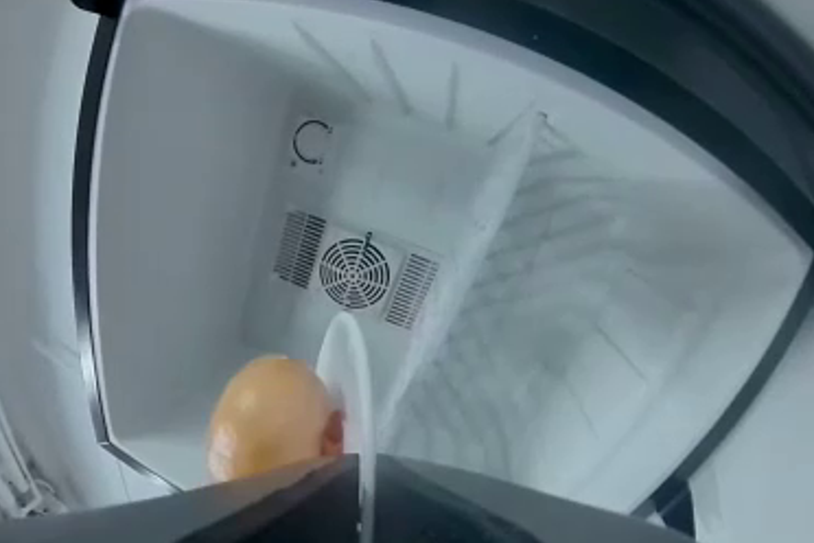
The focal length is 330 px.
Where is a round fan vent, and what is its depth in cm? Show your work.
Location: (355, 272)
Opposite edges: (338, 241), (371, 306)
Size in pixels = sqrt((371 - 338)^2 + (306 - 241)^2) = 73 px
Physical size: about 8.2 cm
Distance = focal length * physical size / size in pixels = 330 * 8.2 / 73 = 37.1 cm
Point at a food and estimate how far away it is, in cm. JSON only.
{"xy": [276, 414], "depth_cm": 13.9}
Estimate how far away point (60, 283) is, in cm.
114.3
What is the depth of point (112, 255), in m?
0.200
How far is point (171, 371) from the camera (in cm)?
31.7
